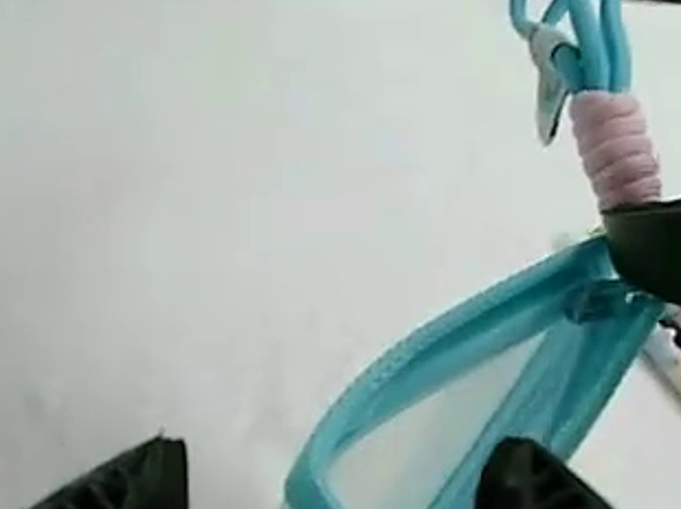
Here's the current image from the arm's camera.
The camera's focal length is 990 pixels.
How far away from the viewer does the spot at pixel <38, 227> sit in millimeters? 418
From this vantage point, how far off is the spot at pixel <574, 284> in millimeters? 229
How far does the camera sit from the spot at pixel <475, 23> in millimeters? 555
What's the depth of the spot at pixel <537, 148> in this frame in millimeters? 511
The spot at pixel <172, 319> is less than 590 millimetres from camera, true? Yes
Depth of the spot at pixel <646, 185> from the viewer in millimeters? 224
